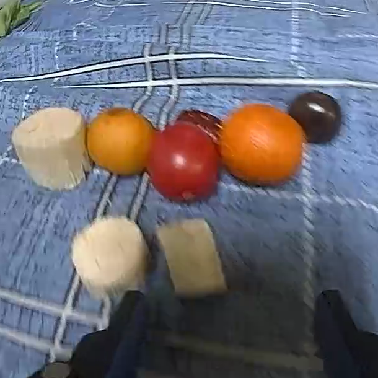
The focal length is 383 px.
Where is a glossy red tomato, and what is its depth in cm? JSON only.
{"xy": [184, 162], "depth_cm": 14.6}
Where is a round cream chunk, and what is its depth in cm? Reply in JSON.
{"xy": [111, 256], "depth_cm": 12.4}
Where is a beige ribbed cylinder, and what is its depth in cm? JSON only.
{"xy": [51, 155], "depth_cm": 15.0}
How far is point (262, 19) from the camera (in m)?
0.268
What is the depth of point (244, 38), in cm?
23.0
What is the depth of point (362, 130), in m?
0.179
